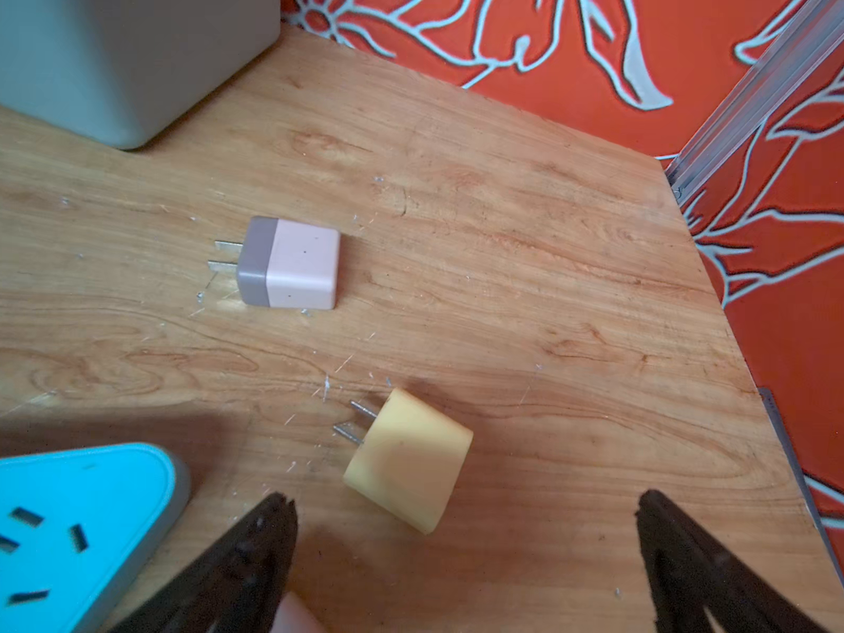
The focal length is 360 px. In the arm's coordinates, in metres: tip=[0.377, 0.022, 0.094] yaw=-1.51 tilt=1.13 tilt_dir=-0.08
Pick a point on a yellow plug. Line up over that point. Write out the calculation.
Yellow plug: pixel (407, 460)
Where the gripper would land: (412, 544)
Offset right in the picture ≈ -0.011 m
Offset up in the picture ≈ 0.025 m
Picture right, in the arm's axes = (cos(yaw), sin(yaw)) = (cos(-1.51), sin(-1.51)) = (0.061, -0.998)
Picture up, in the arm's axes = (-sin(yaw), cos(yaw)) = (0.998, 0.061)
Move = offset right × picture right + offset up × picture up = -0.011 × (0.061, -0.998) + 0.025 × (0.998, 0.061) = (0.024, 0.013) m
New position = tip + move = (0.377, 0.022) + (0.024, 0.013) = (0.401, 0.035) m
Distance to move = √(0.024² + 0.013²) = 0.027 m
Lined up before moving (within 0.02 m)? 0.027 ≥ 0.02, so no
